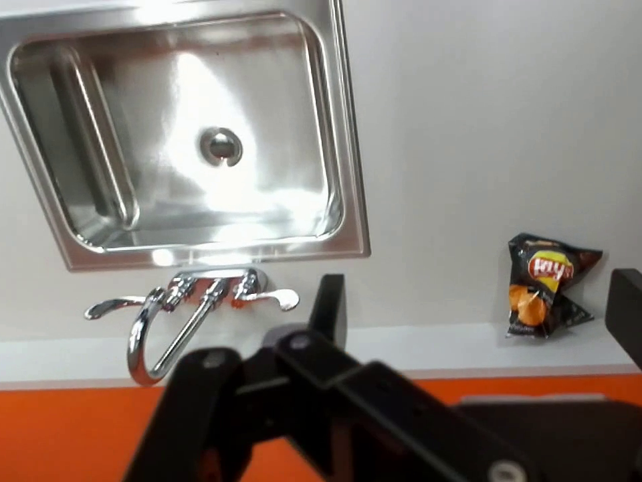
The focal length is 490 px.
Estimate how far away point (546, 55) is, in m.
0.59
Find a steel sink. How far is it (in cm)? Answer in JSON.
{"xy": [353, 221], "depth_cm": 70.0}
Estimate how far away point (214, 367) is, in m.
0.10
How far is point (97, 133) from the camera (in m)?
0.76
